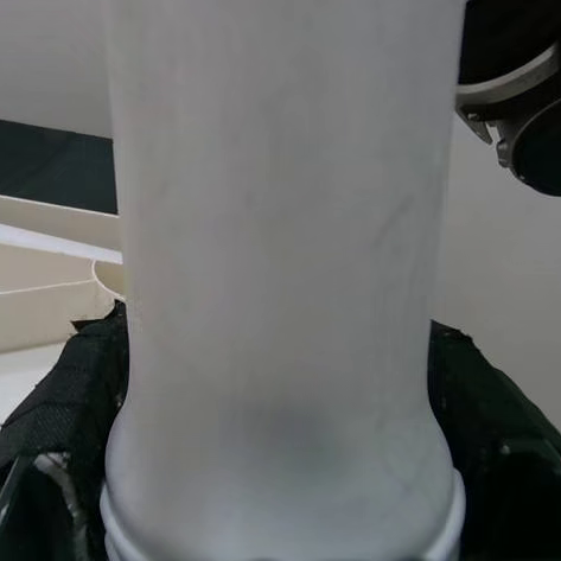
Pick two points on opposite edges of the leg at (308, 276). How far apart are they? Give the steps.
Physical size: about 3.8 cm
Edges: (126, 275), (433, 277)
Size in pixels = sqrt((433 - 126)^2 + (277 - 275)^2) = 307 px
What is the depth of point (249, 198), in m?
0.052
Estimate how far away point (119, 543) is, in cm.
6.1
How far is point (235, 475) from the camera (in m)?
0.056
